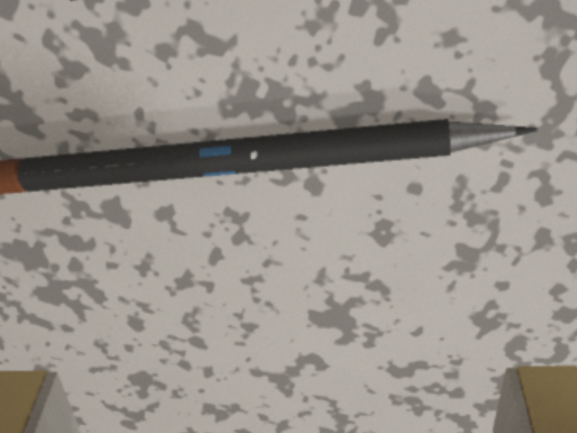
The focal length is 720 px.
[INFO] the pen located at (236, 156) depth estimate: 0.156 m
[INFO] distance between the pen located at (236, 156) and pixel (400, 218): 0.043 m
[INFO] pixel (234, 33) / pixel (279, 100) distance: 0.017 m
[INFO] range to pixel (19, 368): 0.220 m
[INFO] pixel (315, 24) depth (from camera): 0.143 m
